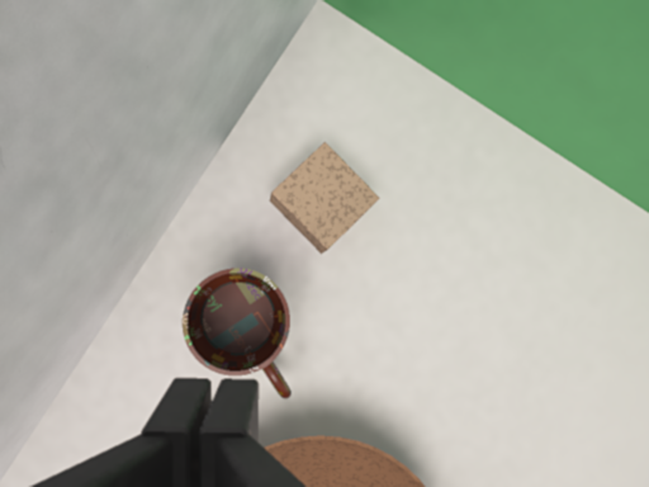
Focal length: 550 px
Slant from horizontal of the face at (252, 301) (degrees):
0°
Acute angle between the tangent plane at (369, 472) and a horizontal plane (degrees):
48°
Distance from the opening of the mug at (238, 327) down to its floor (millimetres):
107 mm
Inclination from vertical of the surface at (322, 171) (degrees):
90°
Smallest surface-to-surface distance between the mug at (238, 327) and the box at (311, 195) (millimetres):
60 mm
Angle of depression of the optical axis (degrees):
80°
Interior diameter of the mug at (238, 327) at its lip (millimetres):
75 mm
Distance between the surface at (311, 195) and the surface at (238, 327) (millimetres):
143 mm
